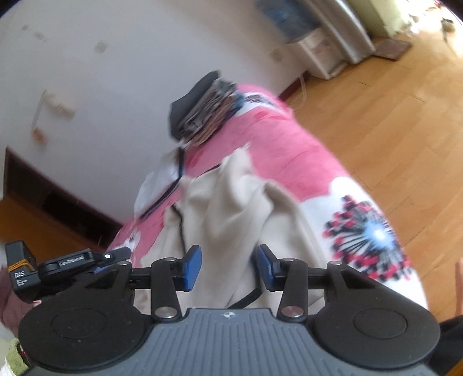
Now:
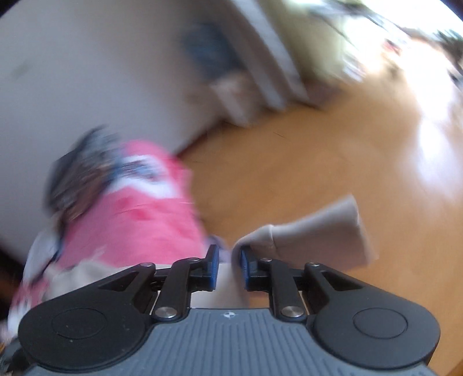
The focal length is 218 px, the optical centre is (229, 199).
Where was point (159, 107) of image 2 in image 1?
[249, 65]
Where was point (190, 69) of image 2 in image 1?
[271, 31]
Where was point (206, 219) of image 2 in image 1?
hidden
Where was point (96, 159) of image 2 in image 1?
[227, 89]
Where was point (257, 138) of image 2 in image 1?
[343, 87]
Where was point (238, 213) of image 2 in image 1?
[337, 146]
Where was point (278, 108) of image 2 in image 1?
[356, 61]
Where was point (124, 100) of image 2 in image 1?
[215, 62]
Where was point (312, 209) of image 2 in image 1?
[398, 139]
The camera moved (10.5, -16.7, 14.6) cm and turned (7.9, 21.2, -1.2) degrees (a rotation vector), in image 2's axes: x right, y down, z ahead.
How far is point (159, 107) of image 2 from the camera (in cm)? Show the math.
In image 1: (249, 65)
Lens distortion: too large to triangulate
Estimated depth ≈ 131.9 cm
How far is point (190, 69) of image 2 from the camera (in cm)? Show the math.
In image 1: (271, 31)
Lens distortion: too large to triangulate
Estimated depth ≈ 123.4 cm
